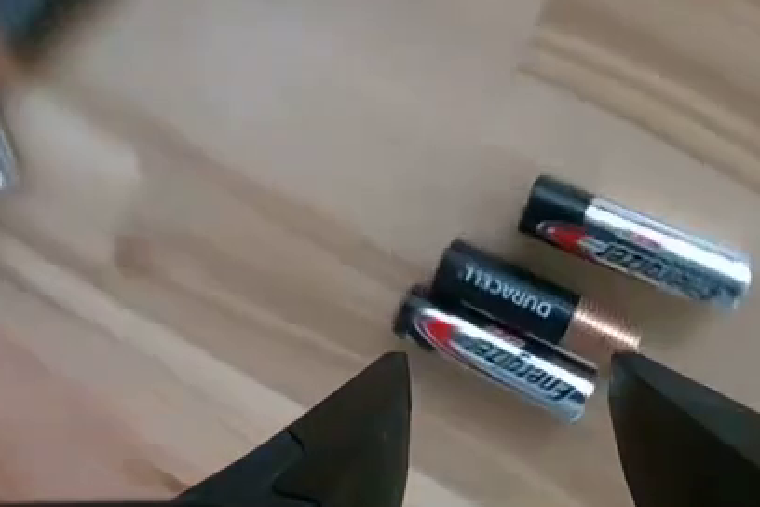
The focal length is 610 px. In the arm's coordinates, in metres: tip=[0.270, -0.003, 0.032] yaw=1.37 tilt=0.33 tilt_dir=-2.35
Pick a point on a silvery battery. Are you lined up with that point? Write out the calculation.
Silvery battery: pixel (518, 364)
Where the gripper would land: (546, 331)
Gap right in the picture ~ -0.006 m
Gap up in the picture ~ -0.008 m
Picture right, in the arm's axes = (cos(yaw), sin(yaw)) = (cos(1.37), sin(1.37)) = (0.199, 0.980)
Picture up, in the arm's axes = (-sin(yaw), cos(yaw)) = (-0.980, 0.199)
Move = gap right * picture right + gap up * picture up = -0.006 * (0.199, 0.980) + (-0.008) * (-0.980, 0.199) = (0.007, -0.007) m
Goal = tip + move = (0.270, -0.003) + (0.007, -0.007) = (0.277, -0.010) m
Distance to move = sqrt(0.007**2 + (-0.007)**2) = 0.010 m
Lined up (within 0.02 m)? 0.010 < 0.02, so yes
